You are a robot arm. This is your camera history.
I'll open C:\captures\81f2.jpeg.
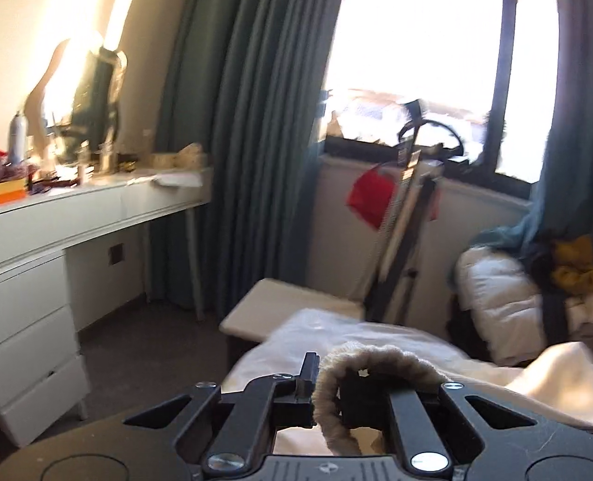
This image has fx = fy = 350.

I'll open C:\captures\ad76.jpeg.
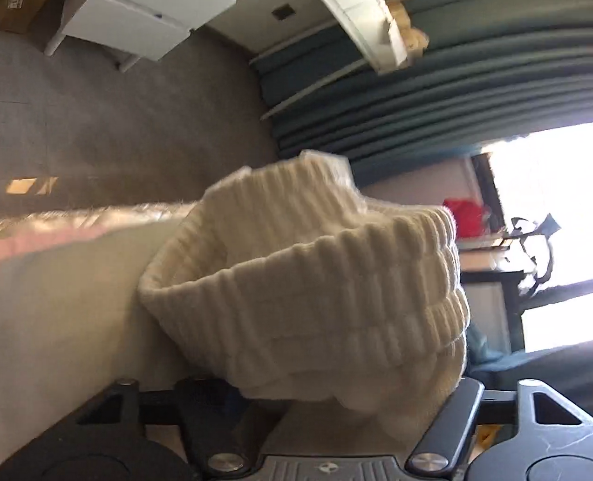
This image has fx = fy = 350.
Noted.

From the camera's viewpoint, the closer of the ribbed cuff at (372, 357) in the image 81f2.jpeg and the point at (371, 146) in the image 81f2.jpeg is the ribbed cuff at (372, 357) in the image 81f2.jpeg.
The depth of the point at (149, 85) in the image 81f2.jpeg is 1.55 m.
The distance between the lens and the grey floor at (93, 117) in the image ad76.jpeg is 0.84 m.
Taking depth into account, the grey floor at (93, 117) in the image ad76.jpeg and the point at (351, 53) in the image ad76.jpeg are 1.20 m apart.
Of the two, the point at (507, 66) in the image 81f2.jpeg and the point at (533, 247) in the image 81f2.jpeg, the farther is the point at (507, 66) in the image 81f2.jpeg.
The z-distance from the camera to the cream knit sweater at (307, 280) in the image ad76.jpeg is 0.09 m.
